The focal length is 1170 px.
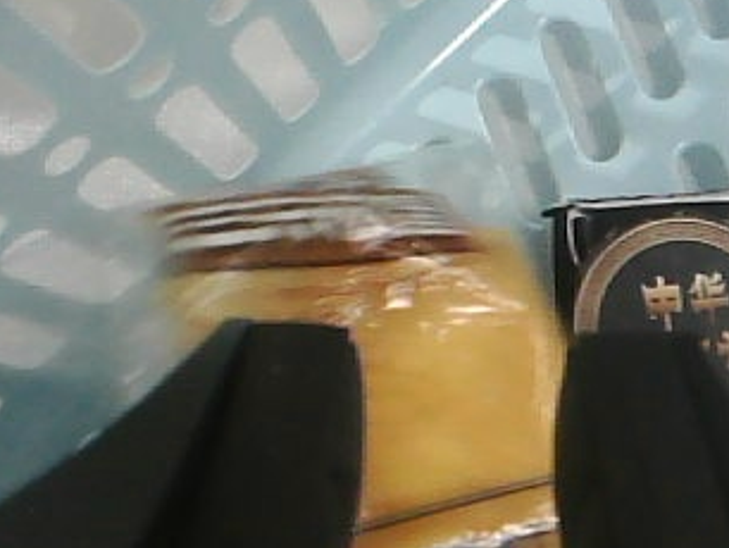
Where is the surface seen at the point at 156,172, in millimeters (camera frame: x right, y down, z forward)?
(-42, -20, 238)

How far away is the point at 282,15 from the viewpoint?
22.5 centimetres

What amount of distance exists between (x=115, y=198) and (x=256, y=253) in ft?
0.109

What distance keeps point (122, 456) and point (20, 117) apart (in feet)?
0.359

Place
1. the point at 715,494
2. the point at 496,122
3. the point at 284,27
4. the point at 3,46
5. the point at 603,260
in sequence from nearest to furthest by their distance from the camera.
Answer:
the point at 715,494 < the point at 3,46 < the point at 284,27 < the point at 603,260 < the point at 496,122

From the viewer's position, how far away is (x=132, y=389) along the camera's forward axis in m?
0.291

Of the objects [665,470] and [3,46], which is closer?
[665,470]

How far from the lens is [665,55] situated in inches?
11.12

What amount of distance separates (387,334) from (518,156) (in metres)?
0.079

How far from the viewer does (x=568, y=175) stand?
0.924 ft

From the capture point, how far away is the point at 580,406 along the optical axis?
10.4 centimetres

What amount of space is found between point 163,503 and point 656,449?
0.127 feet

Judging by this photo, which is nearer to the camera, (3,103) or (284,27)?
(3,103)

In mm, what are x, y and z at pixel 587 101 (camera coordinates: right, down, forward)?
(55, -42, 283)

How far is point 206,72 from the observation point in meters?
0.220

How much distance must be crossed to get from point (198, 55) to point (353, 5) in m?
0.045

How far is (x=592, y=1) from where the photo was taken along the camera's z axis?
0.287 meters

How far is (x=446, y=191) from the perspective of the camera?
0.934ft

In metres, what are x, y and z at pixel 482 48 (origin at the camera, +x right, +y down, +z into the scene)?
(0.029, -0.056, 0.287)

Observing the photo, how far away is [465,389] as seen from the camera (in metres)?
0.225

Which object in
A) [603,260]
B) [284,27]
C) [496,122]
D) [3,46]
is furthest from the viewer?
[496,122]

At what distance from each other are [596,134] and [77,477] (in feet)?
0.697

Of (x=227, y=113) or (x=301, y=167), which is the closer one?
(x=227, y=113)
